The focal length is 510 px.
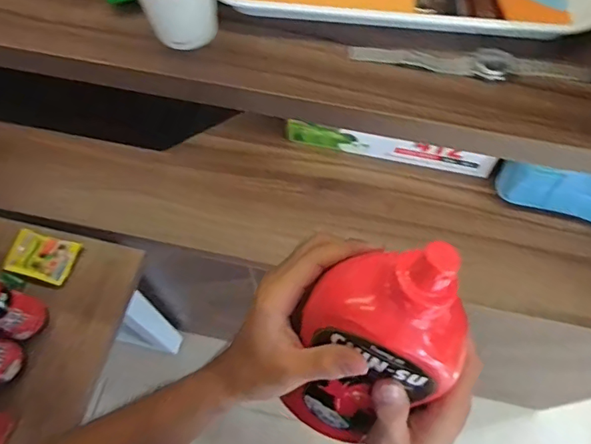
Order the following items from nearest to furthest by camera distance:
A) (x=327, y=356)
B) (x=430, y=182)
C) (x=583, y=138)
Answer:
1. (x=327, y=356)
2. (x=583, y=138)
3. (x=430, y=182)

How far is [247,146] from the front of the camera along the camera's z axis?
90.9cm

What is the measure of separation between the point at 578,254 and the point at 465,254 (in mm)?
179

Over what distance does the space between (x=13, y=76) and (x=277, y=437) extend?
989 mm

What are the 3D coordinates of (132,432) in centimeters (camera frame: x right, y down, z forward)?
(-12.6, 16.2, 41.3)

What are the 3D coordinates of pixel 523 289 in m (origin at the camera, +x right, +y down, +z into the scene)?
(0.377, 0.111, 0.840)

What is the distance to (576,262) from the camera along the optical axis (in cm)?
81.9

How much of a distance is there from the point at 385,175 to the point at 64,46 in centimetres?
56.0

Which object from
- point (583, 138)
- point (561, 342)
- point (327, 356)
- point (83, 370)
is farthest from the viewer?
point (561, 342)

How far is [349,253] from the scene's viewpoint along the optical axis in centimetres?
33.7

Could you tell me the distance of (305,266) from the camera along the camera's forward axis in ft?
1.12

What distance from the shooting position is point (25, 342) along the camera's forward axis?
0.75 m

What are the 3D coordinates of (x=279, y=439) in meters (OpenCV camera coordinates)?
(-0.035, 0.502, 1.223)

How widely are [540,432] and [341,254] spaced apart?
1411 mm

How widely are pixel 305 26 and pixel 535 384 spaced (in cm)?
94.0

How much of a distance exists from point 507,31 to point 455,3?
0.06 metres

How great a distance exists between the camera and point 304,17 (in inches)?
17.29

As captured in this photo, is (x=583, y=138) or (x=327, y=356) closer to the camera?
(x=327, y=356)

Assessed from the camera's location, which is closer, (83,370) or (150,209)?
(83,370)

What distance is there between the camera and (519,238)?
824 mm

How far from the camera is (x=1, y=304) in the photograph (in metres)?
0.66

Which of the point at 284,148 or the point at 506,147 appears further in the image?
the point at 284,148

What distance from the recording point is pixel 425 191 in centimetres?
86.0
